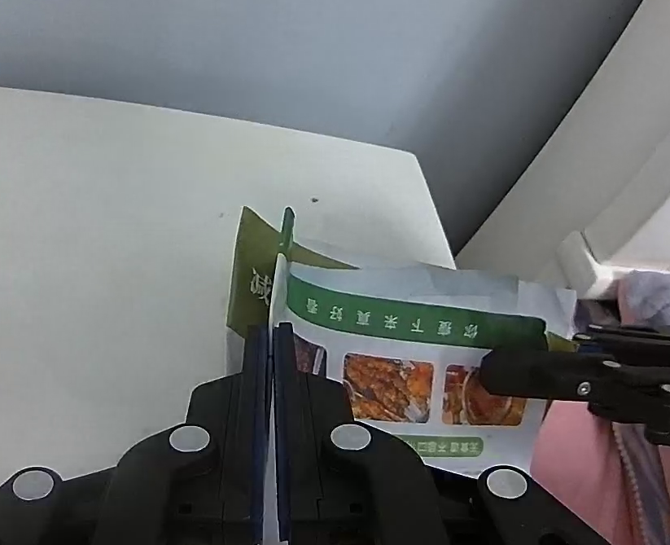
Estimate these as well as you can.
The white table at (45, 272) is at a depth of 0.20 m.
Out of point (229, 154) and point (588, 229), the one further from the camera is point (588, 229).
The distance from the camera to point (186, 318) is 0.22 m.
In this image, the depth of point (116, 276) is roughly 0.22 m.
